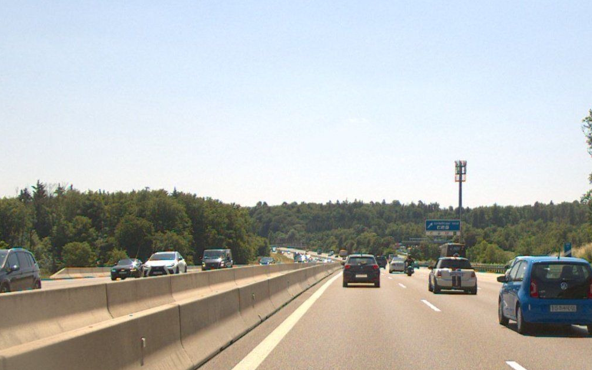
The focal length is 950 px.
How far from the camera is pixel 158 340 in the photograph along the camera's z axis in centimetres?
1068

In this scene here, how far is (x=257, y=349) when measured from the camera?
48.8 ft

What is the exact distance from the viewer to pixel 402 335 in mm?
17450

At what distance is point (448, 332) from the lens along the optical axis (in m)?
18.0

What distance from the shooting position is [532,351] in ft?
46.8

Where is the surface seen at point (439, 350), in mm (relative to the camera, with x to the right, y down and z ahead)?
(2206, 2447, 14492)

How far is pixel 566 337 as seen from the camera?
16.8 m

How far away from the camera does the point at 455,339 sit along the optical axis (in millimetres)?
16454

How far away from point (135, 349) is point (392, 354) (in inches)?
215

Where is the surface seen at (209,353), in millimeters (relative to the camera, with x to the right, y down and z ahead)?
(-1194, 2209, 13173)

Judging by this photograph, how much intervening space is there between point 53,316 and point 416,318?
31.2 feet

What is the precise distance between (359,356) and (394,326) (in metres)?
5.73

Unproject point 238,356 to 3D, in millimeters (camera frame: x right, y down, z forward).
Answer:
(-822, 2363, 13728)

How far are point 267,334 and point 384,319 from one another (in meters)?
4.66

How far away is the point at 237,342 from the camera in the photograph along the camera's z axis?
16.0 m

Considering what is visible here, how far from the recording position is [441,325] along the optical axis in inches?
779
